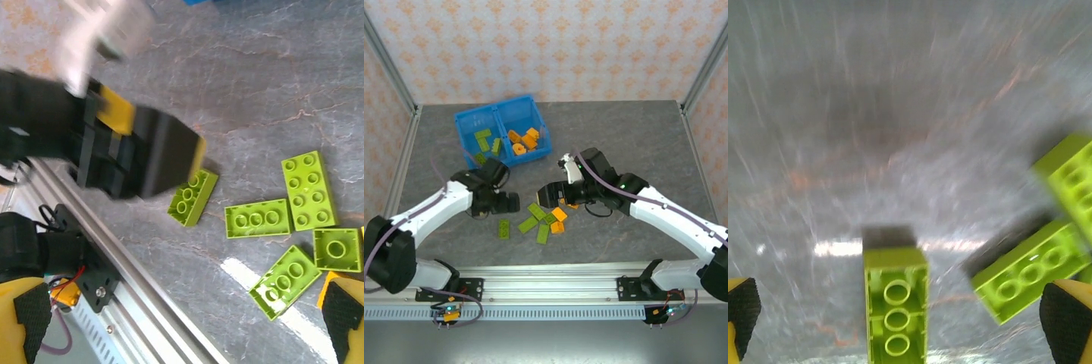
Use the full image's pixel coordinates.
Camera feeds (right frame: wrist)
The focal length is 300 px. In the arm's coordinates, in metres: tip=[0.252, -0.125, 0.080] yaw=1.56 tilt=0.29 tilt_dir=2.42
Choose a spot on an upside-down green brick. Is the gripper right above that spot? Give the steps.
Upside-down green brick: at (895, 303)
Spot straight below the gripper: (876, 217)
Gap right in the picture ≈ 0.005 m
Gap up in the picture ≈ -0.039 m
Picture right, in the arm's axes = (cos(yaw), sin(yaw)) = (cos(1.56), sin(1.56)) = (0.011, 1.000)
Picture up, in the arm's axes = (-sin(yaw), cos(yaw)) = (-1.000, 0.011)
Move = gap right × picture right + gap up × picture up = 0.005 × (0.011, 1.000) + (-0.039) × (-1.000, 0.011) = (0.039, 0.005) m
Target = tip + move = (0.252, -0.125) + (0.039, 0.005) = (0.291, -0.120) m
Length of the move = √(0.039² + 0.005²) = 0.039 m
Lined up (within 0.02 m)? 0.039 ≥ 0.02, so no
